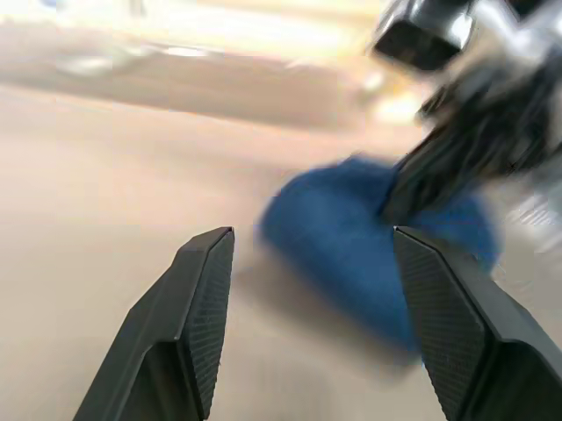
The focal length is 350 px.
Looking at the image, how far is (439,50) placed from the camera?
16.7 cm

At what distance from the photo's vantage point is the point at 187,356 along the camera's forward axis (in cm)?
6.1

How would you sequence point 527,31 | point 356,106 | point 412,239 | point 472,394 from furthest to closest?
point 356,106 > point 527,31 > point 412,239 > point 472,394

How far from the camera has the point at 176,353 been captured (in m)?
0.059

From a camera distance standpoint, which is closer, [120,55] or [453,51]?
[453,51]

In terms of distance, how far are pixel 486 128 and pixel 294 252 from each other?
0.327 feet

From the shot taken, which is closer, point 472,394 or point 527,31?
point 472,394

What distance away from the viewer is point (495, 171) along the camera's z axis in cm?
15.8

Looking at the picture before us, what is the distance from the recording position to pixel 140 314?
0.065m

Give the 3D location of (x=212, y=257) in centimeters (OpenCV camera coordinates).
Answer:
(-1.5, 1.0, 7.8)

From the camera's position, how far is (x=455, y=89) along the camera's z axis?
164 millimetres

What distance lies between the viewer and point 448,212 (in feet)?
0.573

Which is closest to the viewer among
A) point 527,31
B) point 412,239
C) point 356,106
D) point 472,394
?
point 472,394

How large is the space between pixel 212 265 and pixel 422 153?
5.05 inches

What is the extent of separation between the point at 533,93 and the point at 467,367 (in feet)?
0.434

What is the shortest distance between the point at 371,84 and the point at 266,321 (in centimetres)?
34.5

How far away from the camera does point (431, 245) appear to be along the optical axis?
0.267 ft

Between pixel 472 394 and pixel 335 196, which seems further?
pixel 335 196

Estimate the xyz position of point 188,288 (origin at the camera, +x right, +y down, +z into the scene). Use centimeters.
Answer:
(-1.8, 1.5, 6.8)

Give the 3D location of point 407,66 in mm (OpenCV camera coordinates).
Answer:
(68, -79, 186)

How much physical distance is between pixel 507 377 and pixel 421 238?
0.037 m

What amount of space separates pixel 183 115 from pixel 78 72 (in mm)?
165

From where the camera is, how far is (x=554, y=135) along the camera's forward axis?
0.152 metres
